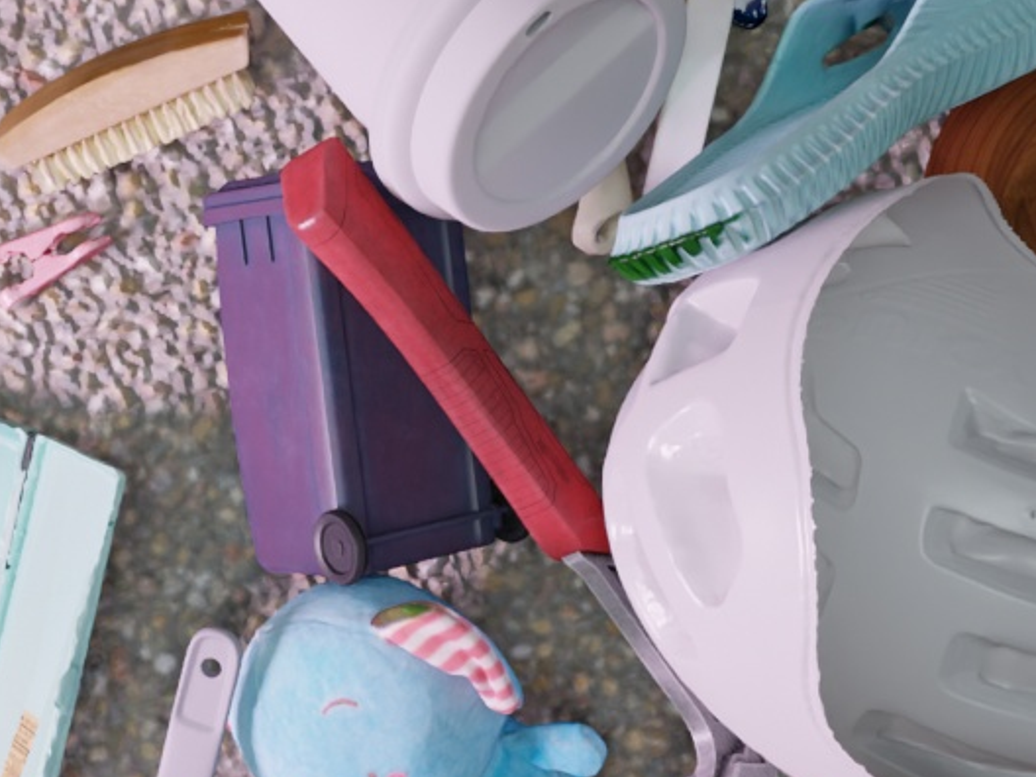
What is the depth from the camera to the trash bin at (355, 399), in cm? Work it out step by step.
Edge pixels: (272, 174), (355, 581)
Physical span across the line of sight ≈ 16.8 cm
Span in the image = √((355 - 272)² + (581 - 174)²) = 415 px
Focal length ≈ 1800 px
Depth = focal length × physical span / span in the image = 1800 × 16.8 / 415 = 72.9 cm
